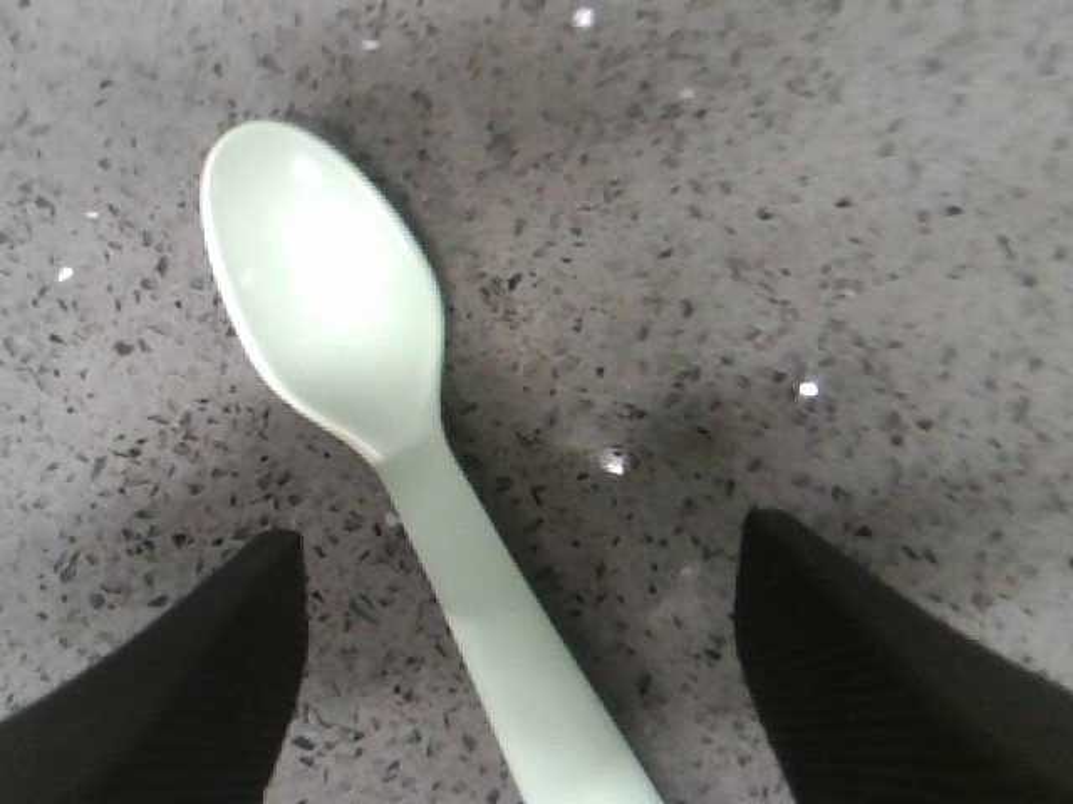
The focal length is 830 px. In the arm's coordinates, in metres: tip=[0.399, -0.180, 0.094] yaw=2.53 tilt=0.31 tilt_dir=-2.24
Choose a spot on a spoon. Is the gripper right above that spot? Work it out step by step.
Spoon: at (356, 392)
Where the gripper would land: (514, 527)
Gap right in the picture: about -0.027 m
Gap up in the picture: about 0.024 m
Picture right, in the arm's axes = (cos(yaw), sin(yaw)) = (cos(2.53), sin(2.53)) = (-0.819, 0.574)
Picture up, in the arm's axes = (-sin(yaw), cos(yaw)) = (-0.574, -0.819)
Move = gap right * picture right + gap up * picture up = -0.027 * (-0.819, 0.574) + 0.024 * (-0.574, -0.819) = (0.008, -0.035) m
Goal = tip + move = (0.399, -0.180) + (0.008, -0.035) = (0.407, -0.215) m
Distance to move = sqrt(0.008^2 + (-0.035)^2) = 0.036 m
Lined up (within 0.02 m)? 0.036 >= 0.02, so no
